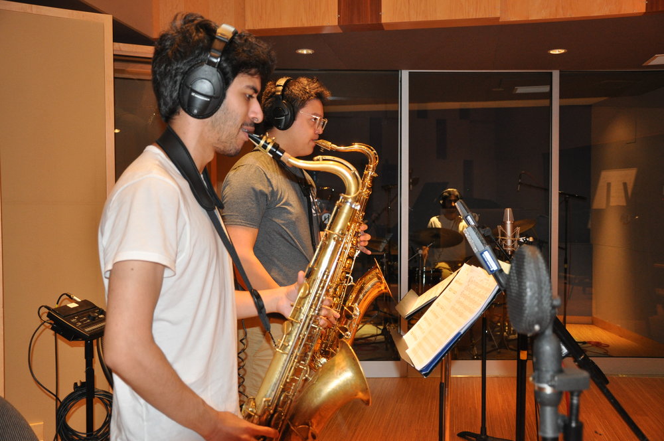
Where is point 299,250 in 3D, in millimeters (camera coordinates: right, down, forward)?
(-150, 135, 2424)

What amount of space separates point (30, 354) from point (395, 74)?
3.82 m

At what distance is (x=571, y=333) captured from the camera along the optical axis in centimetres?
536

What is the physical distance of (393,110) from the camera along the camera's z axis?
16.9 feet

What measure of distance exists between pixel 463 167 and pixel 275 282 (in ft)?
11.3

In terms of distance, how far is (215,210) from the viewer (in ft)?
4.58

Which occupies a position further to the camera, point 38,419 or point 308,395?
point 38,419

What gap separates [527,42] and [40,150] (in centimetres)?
338

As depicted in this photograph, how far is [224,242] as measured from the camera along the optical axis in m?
1.43

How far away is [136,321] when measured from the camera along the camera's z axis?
1.06 m

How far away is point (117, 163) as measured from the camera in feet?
11.9

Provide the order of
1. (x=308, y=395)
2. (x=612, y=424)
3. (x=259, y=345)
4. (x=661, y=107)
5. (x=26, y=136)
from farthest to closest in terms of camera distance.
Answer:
(x=661, y=107) → (x=612, y=424) → (x=26, y=136) → (x=259, y=345) → (x=308, y=395)

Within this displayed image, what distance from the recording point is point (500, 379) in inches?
196

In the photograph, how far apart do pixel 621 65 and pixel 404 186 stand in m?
2.20

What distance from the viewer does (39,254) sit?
3.09 m

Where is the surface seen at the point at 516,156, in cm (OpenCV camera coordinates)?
(180, -62, 519)

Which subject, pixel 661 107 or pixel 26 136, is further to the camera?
pixel 661 107

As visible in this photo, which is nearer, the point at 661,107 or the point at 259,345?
the point at 259,345

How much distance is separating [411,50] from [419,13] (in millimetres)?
744

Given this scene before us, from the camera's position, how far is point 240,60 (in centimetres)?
142

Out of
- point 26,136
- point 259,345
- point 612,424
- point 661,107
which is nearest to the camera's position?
point 259,345

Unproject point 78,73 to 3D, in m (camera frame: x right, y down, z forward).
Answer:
(-1.50, -0.87, 3.16)

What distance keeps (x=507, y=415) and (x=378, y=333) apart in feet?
5.09
